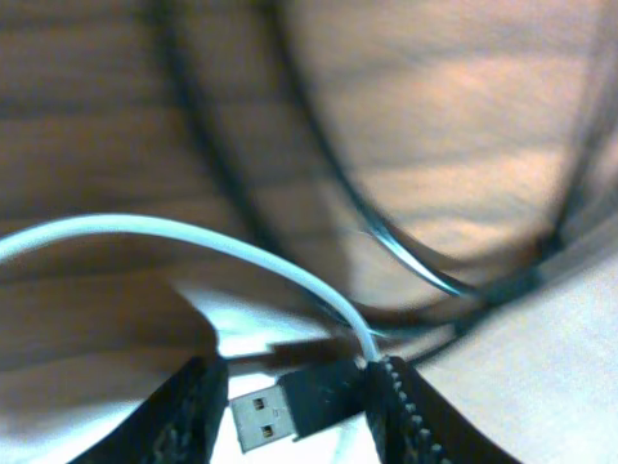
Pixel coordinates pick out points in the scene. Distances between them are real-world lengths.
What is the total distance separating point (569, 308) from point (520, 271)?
0.03 metres

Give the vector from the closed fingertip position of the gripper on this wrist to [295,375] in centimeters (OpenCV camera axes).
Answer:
(0.0, 0.0, 0.3)

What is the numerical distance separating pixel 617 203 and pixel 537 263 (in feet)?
0.12

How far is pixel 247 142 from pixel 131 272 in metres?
0.04

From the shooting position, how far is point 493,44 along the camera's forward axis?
104 millimetres

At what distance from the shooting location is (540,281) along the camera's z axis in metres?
0.13

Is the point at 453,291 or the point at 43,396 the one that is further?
the point at 453,291

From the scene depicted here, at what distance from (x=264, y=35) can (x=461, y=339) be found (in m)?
0.10

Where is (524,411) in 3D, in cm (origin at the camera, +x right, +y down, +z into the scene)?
(7.7, 6.4, 15.0)

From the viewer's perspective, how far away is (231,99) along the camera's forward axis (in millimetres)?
83

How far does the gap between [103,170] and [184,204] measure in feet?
0.05

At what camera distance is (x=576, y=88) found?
118 millimetres

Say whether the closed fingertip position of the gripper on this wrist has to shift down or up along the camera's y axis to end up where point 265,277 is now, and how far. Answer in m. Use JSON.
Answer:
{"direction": "up", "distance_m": 0.023}

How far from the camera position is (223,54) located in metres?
0.08

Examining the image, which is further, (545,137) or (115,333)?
(545,137)

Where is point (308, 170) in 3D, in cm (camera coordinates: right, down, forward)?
(0.0, -1.4, 9.4)

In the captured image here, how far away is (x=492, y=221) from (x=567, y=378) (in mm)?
80

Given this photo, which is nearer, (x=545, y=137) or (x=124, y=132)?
(x=124, y=132)

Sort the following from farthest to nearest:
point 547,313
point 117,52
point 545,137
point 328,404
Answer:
1. point 547,313
2. point 545,137
3. point 328,404
4. point 117,52

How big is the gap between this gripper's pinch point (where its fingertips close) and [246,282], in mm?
25

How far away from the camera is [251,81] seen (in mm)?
84

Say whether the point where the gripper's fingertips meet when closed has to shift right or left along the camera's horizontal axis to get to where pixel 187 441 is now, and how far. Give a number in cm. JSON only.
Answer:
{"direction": "left", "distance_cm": 2.0}

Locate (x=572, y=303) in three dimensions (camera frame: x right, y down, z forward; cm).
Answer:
(9.0, 2.4, 14.4)

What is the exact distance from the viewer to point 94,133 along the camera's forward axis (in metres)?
0.08

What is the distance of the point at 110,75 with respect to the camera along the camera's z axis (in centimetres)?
7.4

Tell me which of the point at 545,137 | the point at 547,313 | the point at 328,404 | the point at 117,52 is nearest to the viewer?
the point at 117,52

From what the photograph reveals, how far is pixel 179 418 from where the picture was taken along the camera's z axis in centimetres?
7.2
